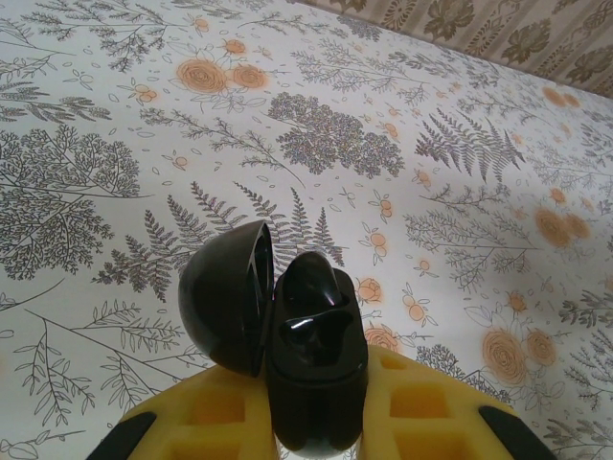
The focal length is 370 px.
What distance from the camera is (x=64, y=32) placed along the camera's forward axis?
285 mm

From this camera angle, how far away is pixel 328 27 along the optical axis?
418 mm

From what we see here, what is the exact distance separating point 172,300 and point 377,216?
0.554 feet

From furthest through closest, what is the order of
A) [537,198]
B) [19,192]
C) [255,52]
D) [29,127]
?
1. [537,198]
2. [255,52]
3. [29,127]
4. [19,192]

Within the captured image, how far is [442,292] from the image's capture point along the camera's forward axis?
0.29 meters

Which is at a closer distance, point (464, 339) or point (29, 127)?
point (29, 127)

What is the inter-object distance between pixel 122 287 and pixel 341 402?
0.588 ft

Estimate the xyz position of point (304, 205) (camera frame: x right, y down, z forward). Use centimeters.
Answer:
(-0.4, -1.9, 28.3)

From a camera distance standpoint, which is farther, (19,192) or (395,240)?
(395,240)

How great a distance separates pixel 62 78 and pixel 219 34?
0.477 ft

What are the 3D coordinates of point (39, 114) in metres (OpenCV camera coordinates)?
(-0.179, -0.077, 0.244)

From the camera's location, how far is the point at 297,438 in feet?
0.24

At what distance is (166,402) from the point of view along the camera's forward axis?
0.07m

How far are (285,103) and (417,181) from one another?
0.14 m

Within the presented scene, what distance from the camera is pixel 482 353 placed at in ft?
0.90

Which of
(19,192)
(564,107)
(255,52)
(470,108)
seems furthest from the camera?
(564,107)

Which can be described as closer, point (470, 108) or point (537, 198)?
point (537, 198)

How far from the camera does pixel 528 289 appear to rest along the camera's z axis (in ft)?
1.06

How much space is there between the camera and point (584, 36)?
0.55 m

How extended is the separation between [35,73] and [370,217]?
10.37 inches

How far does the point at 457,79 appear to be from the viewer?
46.3cm

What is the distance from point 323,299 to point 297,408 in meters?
0.02

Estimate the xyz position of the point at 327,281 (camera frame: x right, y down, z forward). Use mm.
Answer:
(4, 11, 85)
